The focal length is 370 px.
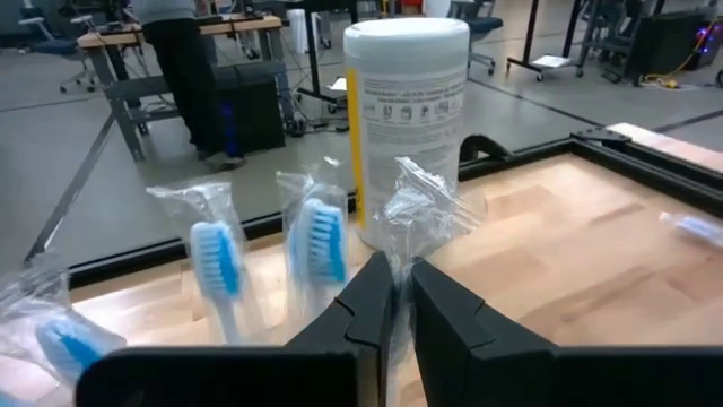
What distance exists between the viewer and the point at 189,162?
256.7cm

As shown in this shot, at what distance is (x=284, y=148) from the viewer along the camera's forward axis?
271.2 centimetres

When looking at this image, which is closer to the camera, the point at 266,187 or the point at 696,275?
the point at 696,275

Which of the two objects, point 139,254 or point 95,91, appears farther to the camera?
point 95,91

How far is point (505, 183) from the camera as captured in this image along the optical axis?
49.5cm

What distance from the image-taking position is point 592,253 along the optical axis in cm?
37.0

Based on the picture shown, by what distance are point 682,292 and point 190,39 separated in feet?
7.82

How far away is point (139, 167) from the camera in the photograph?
2.53 metres

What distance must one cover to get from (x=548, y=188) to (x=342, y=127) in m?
2.59

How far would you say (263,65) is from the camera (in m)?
2.58

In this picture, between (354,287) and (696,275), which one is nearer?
(354,287)

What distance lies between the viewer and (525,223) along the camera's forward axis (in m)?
0.42

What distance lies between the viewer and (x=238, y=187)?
7.437ft

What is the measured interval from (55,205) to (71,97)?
106.16 inches

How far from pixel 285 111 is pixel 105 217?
54.48 inches

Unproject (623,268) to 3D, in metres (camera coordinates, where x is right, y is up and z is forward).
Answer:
(0.249, -0.059, 0.350)

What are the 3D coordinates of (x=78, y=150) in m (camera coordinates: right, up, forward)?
(-2.259, 0.442, 2.857)

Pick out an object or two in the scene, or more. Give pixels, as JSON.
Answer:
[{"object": "wrapped toothbrush", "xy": [424, 209]}]
